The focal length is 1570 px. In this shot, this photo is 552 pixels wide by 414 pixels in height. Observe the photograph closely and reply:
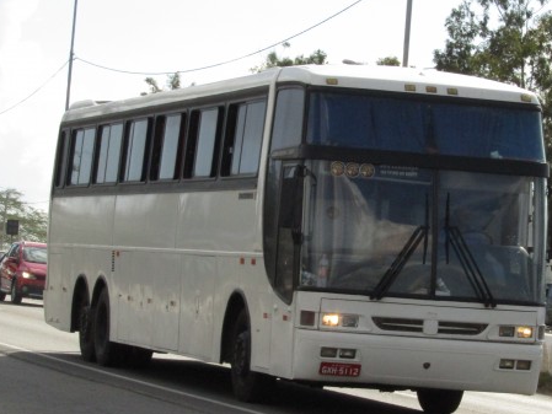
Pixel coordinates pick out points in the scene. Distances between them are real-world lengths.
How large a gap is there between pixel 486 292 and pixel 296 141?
7.71ft

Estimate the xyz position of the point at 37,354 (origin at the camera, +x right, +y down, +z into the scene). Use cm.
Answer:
(-347, 215, 2287)

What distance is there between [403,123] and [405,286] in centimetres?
166

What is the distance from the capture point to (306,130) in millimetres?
15264

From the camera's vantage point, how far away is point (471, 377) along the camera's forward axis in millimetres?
15117

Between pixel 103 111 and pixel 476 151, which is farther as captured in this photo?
pixel 103 111

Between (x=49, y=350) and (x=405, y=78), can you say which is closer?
(x=405, y=78)

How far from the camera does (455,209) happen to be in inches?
598

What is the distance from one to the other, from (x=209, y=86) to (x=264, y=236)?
327 cm

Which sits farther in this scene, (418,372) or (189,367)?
(189,367)

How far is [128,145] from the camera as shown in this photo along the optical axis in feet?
70.0

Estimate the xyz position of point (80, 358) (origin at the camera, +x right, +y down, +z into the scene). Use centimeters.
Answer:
(-286, 221, 2297)

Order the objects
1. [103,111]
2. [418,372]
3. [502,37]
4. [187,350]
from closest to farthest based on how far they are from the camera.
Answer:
[418,372], [187,350], [103,111], [502,37]

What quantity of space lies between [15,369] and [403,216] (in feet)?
22.1

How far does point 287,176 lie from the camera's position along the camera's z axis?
1543 cm

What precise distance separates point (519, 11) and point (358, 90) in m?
43.8

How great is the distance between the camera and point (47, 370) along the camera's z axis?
1990cm

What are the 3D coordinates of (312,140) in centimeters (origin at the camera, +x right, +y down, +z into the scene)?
(36, -64, 1518)

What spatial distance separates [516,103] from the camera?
15.8 metres

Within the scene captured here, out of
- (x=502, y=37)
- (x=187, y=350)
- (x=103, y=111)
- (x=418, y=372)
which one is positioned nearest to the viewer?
(x=418, y=372)

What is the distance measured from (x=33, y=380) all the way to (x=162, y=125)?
3.80 meters

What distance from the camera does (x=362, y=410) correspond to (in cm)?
1692

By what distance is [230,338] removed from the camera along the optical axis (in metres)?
17.1
